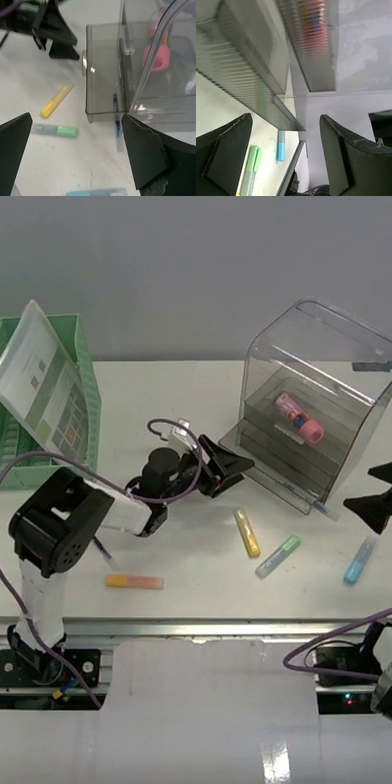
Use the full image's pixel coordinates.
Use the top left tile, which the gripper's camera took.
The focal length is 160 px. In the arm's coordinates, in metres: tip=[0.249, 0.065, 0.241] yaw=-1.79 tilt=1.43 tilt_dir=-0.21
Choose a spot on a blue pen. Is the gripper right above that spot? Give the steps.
Blue pen: pixel (116, 120)
Spot straight below the gripper: (89, 161)
Gap right in the picture ≈ 0.066 m
Gap up in the picture ≈ 0.090 m
Picture right, in the arm's axes = (cos(yaw), sin(yaw)) = (cos(-1.79), sin(-1.79)) = (-0.217, -0.976)
Picture up, in the arm's axes = (-sin(yaw), cos(yaw)) = (0.976, -0.217)
Move = gap right × picture right + gap up × picture up = 0.066 × (-0.217, -0.976) + 0.090 × (0.976, -0.217) = (0.074, -0.084) m
New position = tip + move = (0.249, 0.065) + (0.074, -0.084) = (0.323, -0.019) m
Length of the move = √(0.074² + (-0.084)²) = 0.112 m
Lined up (within 0.02 m)? 0.112 ≥ 0.02, so no
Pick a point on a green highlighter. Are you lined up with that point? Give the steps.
Green highlighter: pixel (56, 130)
Spot straight below the gripper: (89, 161)
Gap right in the picture ≈ -0.076 m
Gap up in the picture ≈ 0.068 m
Picture right, in the arm's axes = (cos(yaw), sin(yaw)) = (cos(-1.79), sin(-1.79)) = (-0.217, -0.976)
Picture up, in the arm's axes = (-sin(yaw), cos(yaw)) = (0.976, -0.217)
Move = gap right × picture right + gap up × picture up = -0.076 × (-0.217, -0.976) + 0.068 × (0.976, -0.217) = (0.083, 0.059) m
New position = tip + move = (0.249, 0.065) + (0.083, 0.059) = (0.332, 0.124) m
Length of the move = √(0.083² + 0.059²) = 0.102 m
Lined up (within 0.02 m)? 0.102 ≥ 0.02, so no
